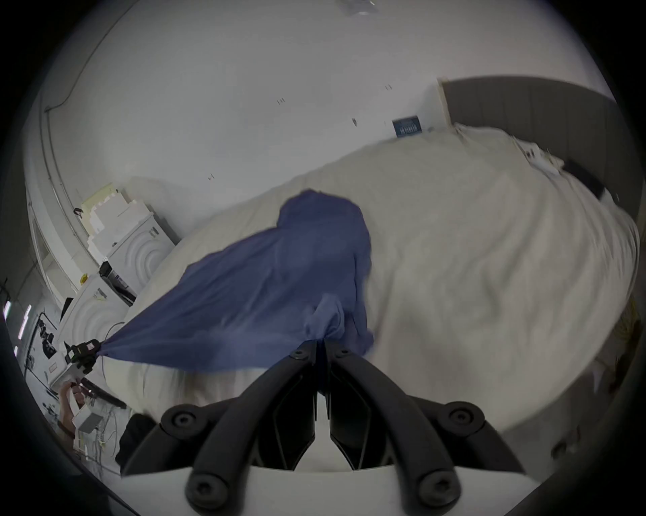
Input: Is it more than 20 centimeters from the camera to the surface at (303, 280)? True or false?
Output: True.
Input: Which is more close to camera, the surface at (326, 150) or the surface at (379, 350)?
Output: The surface at (379, 350) is closer to the camera.
Input: What's the depth to the surface at (457, 368), in cm? No need to be exact.
Output: The depth is 15 centimeters.
Input: Estimate the true distance between the surface at (193, 211) and the surface at (326, 150). Give it in cm. No need to be exact.
Output: I get 107 centimeters.
Input: What distance is there between the surface at (457, 368) and the surface at (303, 280), in cm? No need to be exact.
Output: My estimate is 25 centimeters.
